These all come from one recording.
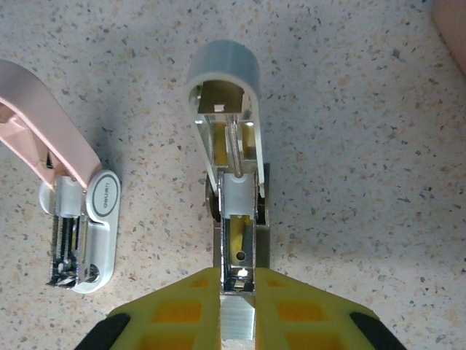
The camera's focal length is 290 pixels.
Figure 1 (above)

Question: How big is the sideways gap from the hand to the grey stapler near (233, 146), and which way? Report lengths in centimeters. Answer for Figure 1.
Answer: left 0.2

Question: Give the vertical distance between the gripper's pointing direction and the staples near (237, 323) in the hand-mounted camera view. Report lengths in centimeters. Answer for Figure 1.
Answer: down 3.5

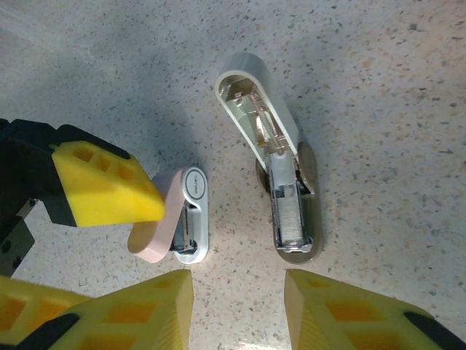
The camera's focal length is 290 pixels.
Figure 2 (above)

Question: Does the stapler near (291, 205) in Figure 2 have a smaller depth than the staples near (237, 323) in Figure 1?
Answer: no

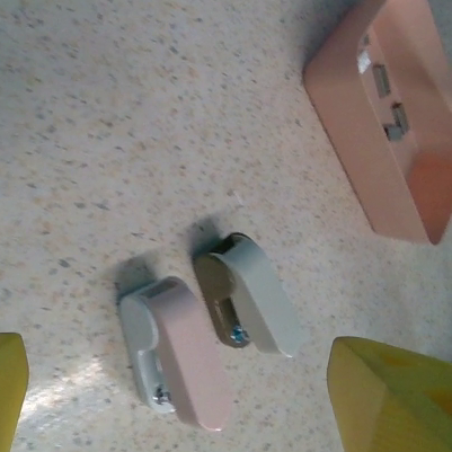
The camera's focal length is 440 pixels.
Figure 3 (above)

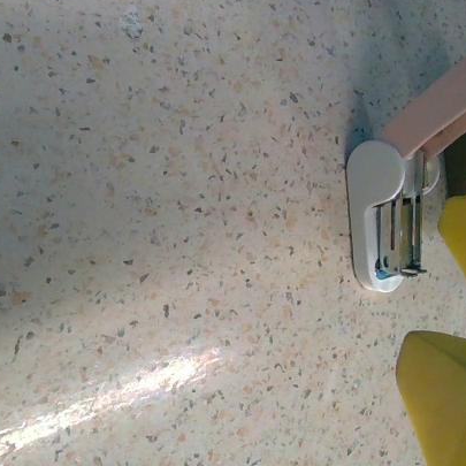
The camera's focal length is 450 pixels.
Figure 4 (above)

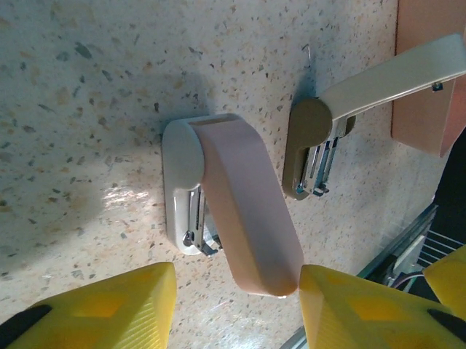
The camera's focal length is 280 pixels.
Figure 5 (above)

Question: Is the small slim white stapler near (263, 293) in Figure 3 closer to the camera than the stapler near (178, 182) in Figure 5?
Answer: no

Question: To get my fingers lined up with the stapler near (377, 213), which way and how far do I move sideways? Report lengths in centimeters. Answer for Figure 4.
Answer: right 8.3

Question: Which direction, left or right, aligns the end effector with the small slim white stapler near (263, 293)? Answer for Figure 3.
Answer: right

